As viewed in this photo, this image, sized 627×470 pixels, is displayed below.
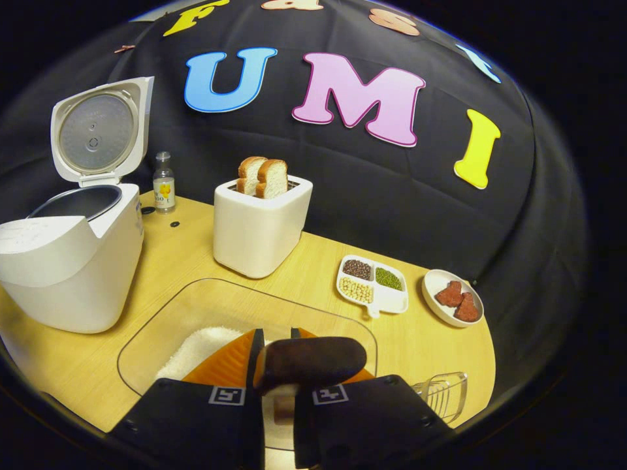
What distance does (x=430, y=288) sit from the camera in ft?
1.447

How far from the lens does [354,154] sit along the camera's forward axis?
1.769 ft

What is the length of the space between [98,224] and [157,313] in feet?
0.550

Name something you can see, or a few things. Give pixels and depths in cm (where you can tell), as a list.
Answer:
- wooden spoon (310, 360): 6.1 cm
- clear container (157, 329)
- rice (196, 349)

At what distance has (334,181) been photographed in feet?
1.915

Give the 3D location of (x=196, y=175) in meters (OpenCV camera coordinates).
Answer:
(-0.388, -0.237, 0.601)

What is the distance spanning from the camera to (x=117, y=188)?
23.6 centimetres

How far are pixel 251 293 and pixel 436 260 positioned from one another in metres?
0.666

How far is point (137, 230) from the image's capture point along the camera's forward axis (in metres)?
0.268

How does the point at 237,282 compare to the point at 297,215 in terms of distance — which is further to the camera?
the point at 297,215

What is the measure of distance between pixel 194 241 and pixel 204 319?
0.236m

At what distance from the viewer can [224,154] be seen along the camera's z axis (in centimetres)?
56.7

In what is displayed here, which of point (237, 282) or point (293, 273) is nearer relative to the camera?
point (237, 282)

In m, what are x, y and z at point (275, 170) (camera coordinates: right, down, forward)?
(-0.061, -0.125, 0.332)

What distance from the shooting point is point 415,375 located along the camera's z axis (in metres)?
0.228

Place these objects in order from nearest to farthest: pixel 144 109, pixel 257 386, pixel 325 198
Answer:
pixel 257 386 → pixel 144 109 → pixel 325 198

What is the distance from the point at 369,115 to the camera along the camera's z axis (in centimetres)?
48.1

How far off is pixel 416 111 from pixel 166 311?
775 millimetres
